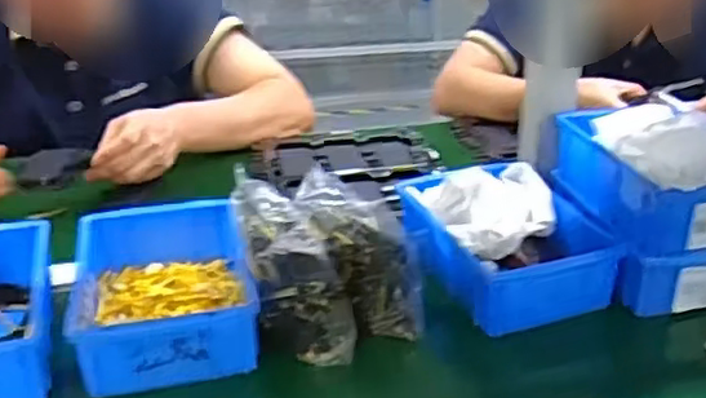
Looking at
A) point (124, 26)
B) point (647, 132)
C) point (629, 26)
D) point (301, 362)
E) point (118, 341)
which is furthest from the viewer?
point (629, 26)

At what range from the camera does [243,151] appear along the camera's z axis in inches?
40.75

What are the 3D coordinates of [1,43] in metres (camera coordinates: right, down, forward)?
(-0.464, -0.206, 1.090)

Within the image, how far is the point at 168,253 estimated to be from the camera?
0.77 metres

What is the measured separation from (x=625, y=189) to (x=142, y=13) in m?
0.72

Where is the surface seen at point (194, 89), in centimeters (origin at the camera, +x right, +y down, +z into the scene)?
(-23.1, -15.9, 118.3)

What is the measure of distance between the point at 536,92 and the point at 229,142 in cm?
40.5

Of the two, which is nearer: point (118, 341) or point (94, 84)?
point (118, 341)

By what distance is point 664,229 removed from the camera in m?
0.65

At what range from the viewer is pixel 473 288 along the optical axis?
665mm

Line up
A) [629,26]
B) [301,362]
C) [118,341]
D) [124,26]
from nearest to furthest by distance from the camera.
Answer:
[118,341] < [301,362] < [124,26] < [629,26]

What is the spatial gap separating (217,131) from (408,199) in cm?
33.5

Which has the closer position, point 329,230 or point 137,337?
point 137,337

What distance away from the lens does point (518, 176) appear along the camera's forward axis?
79.5cm

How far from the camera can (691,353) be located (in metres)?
0.69

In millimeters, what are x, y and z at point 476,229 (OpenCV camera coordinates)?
(116, 28, 735)

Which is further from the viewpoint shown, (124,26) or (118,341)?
(124,26)

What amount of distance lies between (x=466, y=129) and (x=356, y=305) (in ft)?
1.63

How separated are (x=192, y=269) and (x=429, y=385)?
244mm

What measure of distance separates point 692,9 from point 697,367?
65.4 centimetres

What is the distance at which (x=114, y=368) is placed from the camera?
59.6 cm

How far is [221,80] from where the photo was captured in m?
1.19

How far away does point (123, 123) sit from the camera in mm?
935
